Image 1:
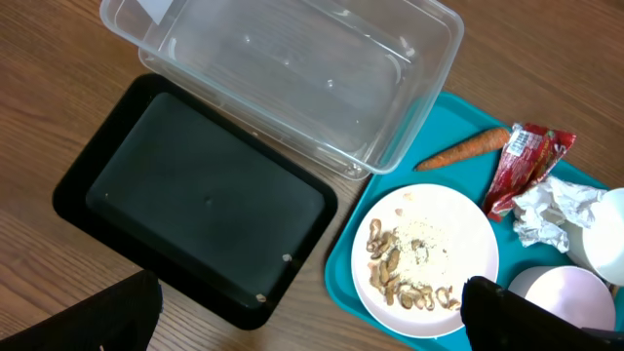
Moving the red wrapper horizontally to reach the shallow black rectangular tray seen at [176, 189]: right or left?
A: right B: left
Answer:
B
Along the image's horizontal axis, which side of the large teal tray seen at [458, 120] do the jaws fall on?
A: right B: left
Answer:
B
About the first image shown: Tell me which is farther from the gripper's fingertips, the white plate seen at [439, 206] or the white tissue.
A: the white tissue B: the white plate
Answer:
A
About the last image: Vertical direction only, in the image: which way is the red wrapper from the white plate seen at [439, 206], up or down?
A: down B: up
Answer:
B
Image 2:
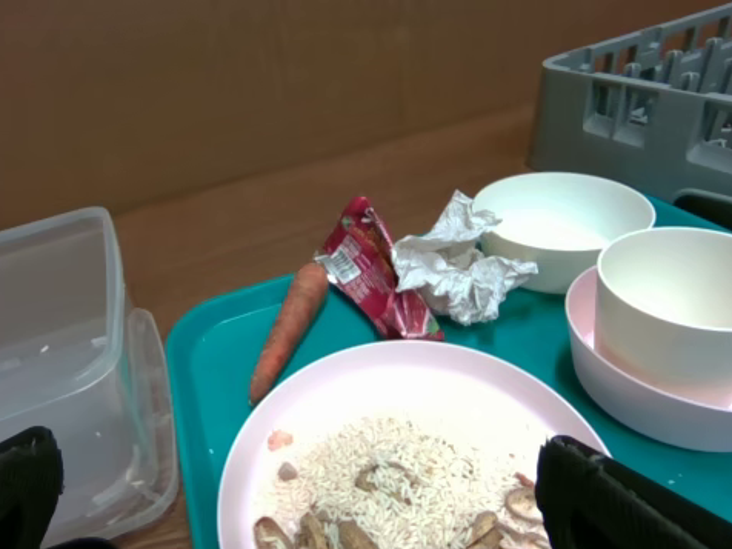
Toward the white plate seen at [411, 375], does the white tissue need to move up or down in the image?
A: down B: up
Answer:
A
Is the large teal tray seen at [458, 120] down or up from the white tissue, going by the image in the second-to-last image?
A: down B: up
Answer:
B
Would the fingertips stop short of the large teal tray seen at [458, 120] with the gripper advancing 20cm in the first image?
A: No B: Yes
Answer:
B
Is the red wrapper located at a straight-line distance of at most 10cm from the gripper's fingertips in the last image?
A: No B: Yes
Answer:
A
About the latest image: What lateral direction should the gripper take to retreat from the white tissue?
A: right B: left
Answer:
B
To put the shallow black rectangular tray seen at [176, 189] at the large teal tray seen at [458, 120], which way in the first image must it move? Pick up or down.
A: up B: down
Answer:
A
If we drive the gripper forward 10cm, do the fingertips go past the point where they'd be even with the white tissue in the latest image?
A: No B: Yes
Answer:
A
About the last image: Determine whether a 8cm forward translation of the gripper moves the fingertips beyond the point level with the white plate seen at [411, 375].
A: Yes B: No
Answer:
B
